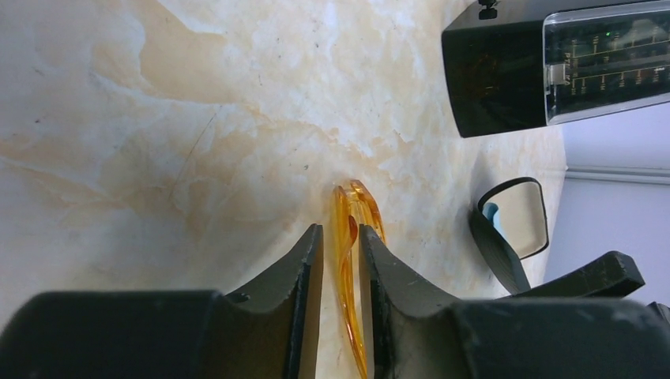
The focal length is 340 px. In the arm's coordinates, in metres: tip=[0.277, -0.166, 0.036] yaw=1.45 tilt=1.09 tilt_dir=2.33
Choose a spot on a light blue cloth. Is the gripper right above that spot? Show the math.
Light blue cloth: at (491, 211)
Going straight down, the gripper lands at: (301, 226)
Offset right in the picture ≈ 0.227 m
Offset up in the picture ≈ -0.020 m (as if seen from straight overhead; perspective puts the point's pixel above the landing spot)
Picture right, in the arm's axes = (cos(yaw), sin(yaw)) = (cos(1.45), sin(1.45)) = (0.121, 0.993)
Picture up, in the arm's axes = (-sin(yaw), cos(yaw)) = (-0.993, 0.121)
Move = offset right × picture right + offset up × picture up = 0.227 × (0.121, 0.993) + (-0.020) × (-0.993, 0.121) = (0.047, 0.223) m
Target = tip + move = (0.277, -0.166) + (0.047, 0.223) = (0.324, 0.057) m
Length of the move = √(0.047² + 0.223²) = 0.228 m
Lined up (within 0.02 m)? 0.228 ≥ 0.02, so no
